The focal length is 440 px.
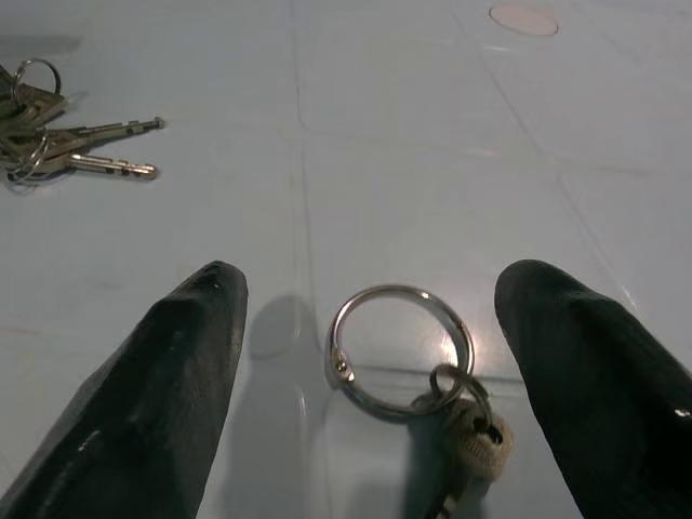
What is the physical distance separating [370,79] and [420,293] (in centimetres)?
13.2

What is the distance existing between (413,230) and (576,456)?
3.76 inches

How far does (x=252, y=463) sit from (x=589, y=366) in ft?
0.249

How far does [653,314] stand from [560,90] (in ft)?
0.482

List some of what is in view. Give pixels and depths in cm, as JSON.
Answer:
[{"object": "small beige fob", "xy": [482, 448], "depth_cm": 10.6}]

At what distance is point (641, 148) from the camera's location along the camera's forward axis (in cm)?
21.3

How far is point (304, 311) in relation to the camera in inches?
5.18

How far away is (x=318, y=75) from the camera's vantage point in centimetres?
21.9

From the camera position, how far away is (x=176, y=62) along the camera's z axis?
20.9 cm

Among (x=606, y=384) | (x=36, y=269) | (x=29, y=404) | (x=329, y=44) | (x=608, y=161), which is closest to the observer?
(x=606, y=384)

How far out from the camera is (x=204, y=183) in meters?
0.161

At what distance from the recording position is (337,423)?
11.2 centimetres

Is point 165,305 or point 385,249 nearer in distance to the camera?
point 165,305

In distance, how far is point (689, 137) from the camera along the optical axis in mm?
224

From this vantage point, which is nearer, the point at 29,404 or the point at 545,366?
the point at 545,366

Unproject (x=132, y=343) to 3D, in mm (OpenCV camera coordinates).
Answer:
(-32, 13, 66)

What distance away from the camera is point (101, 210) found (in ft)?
0.483

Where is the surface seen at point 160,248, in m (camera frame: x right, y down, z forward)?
(-0.059, -0.002, 0.141)
